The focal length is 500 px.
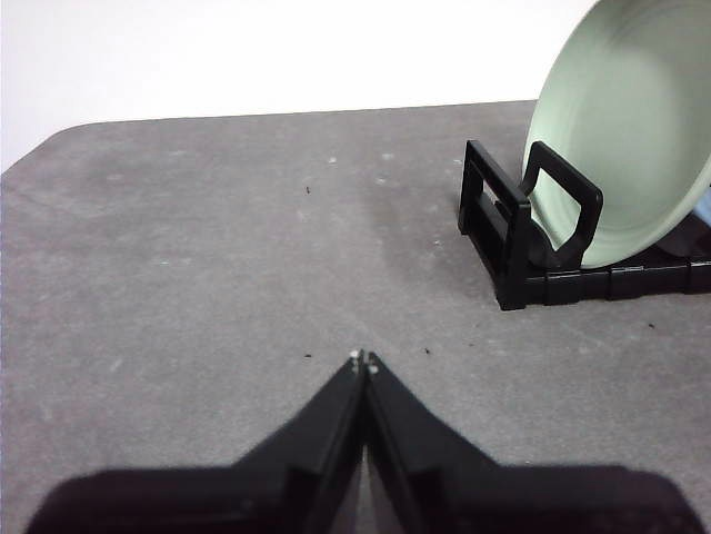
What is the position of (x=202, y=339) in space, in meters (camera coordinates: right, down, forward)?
(-0.102, 0.046, 0.320)

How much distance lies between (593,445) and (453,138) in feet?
1.441

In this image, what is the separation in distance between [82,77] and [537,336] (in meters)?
0.674

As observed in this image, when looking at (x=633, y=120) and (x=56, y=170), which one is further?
(x=56, y=170)

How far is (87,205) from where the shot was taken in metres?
0.485

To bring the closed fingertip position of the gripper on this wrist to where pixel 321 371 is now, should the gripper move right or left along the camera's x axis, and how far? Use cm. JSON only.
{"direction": "left", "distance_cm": 2.5}

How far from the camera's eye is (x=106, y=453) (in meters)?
0.252

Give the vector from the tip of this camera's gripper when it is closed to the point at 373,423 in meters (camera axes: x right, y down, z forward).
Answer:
(0.002, 0.005, -0.030)

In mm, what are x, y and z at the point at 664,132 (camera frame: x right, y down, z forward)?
(191, -85, 321)

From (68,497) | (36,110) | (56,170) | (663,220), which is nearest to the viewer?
(68,497)

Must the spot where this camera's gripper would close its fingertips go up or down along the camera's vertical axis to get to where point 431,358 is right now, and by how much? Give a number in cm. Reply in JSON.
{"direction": "down", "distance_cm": 2.8}

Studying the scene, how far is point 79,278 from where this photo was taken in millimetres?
381

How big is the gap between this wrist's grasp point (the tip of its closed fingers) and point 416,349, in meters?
0.180

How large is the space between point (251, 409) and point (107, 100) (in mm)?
599

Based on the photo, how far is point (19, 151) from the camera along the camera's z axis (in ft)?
2.311

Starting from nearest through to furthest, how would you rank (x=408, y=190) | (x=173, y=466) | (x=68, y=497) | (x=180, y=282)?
(x=68, y=497)
(x=173, y=466)
(x=180, y=282)
(x=408, y=190)

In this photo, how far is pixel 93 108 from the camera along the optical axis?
0.700m

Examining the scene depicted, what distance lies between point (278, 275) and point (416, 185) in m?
0.194

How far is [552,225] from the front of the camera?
394mm

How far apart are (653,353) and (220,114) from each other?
2.049 ft

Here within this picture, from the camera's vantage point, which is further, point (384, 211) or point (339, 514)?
point (384, 211)

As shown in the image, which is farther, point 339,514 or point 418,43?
point 418,43

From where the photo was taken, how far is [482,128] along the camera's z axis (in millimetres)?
640

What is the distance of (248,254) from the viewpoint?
1.330 ft

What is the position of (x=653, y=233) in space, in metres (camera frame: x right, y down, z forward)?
(0.167, -0.020, 0.292)

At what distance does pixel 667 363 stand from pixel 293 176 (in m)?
0.378

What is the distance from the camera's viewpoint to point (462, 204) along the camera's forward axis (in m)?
0.424
